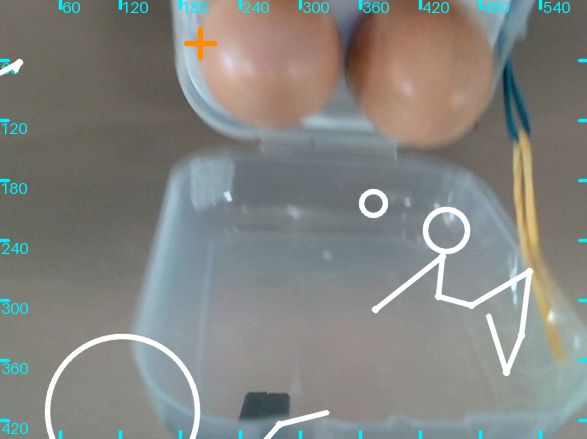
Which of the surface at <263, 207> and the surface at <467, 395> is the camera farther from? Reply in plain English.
the surface at <467, 395>
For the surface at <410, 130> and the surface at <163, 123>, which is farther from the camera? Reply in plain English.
It's the surface at <163, 123>.
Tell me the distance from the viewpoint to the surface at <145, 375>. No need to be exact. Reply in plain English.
It's roughly 236 mm from the lens.
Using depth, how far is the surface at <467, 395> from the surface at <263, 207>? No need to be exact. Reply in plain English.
~191 mm
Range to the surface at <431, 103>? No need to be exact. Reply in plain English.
I'd say 138 mm.
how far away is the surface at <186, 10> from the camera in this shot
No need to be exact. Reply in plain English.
Depth: 135 mm.
